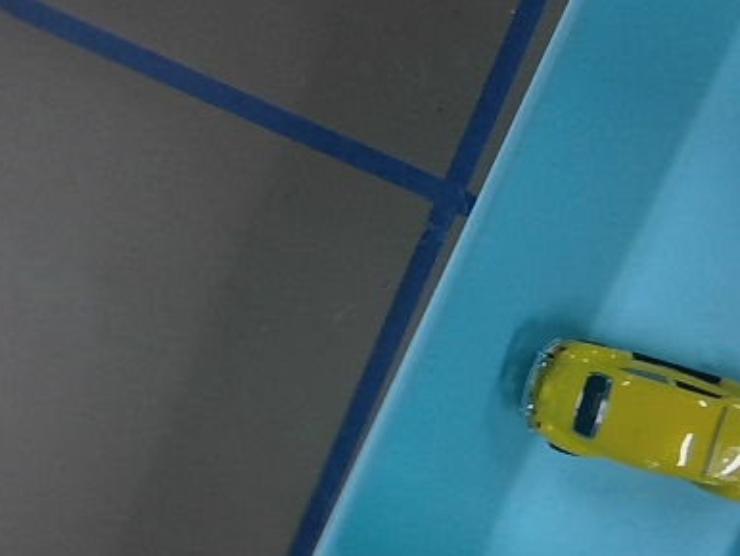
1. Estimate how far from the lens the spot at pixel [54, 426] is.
15.6 inches.
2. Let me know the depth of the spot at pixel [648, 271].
14.6 inches.
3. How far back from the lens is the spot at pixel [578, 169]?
14.6 inches.
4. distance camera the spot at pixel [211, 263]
15.2 inches.
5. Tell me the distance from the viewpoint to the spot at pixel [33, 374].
15.6 inches.
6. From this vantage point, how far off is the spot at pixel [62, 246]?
15.4 inches.
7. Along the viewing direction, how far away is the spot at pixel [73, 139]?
15.2 inches.
